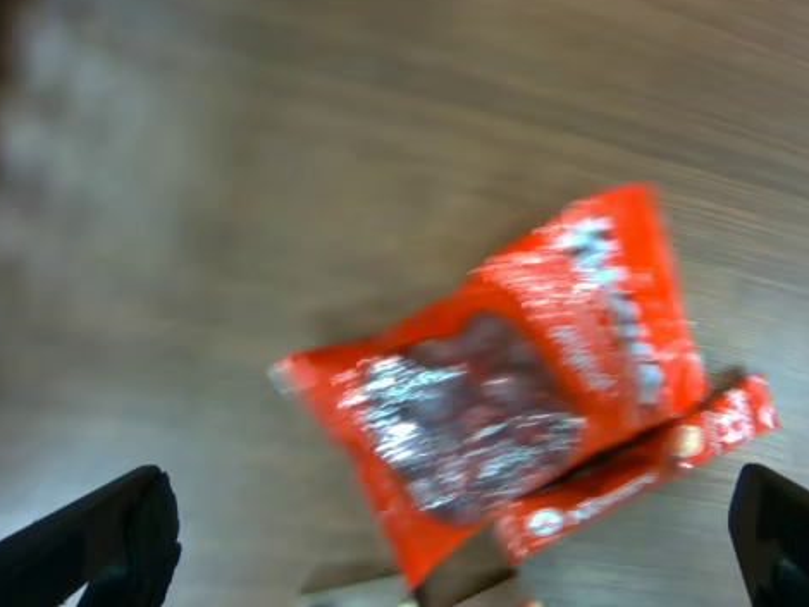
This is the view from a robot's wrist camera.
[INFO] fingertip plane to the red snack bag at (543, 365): 4.7 in
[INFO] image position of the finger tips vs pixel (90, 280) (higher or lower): lower
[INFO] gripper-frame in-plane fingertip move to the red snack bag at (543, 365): right by 1.4 in and down by 2.0 in
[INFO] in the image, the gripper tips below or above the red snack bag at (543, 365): below
